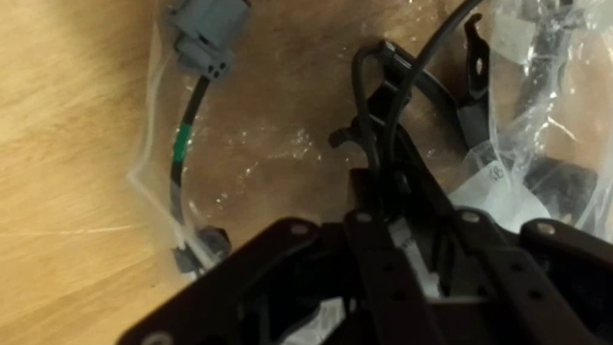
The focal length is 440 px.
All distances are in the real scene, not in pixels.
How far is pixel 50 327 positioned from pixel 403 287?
200 millimetres

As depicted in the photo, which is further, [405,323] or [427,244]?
[427,244]

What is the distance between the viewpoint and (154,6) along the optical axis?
16.5 centimetres

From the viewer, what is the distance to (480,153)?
203mm

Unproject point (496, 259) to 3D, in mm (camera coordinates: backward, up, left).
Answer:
(-100, -20, -43)

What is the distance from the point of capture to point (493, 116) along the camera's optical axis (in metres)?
0.199

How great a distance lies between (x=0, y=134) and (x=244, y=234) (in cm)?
10.8

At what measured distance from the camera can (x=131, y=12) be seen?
0.165 metres

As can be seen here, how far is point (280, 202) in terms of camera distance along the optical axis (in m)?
0.215

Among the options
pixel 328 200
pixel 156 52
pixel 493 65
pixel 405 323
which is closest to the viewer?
pixel 405 323

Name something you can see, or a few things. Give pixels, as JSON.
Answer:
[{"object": "cable", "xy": [425, 56]}]

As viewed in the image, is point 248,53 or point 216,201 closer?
point 248,53

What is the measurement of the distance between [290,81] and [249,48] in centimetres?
2.2

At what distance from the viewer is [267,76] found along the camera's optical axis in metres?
0.186

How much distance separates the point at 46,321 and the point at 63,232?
52 millimetres

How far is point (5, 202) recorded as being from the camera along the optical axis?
0.615 ft

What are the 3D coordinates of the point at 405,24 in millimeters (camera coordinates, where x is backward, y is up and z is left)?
(-188, 63, -42)

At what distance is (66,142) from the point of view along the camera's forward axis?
18.1 centimetres
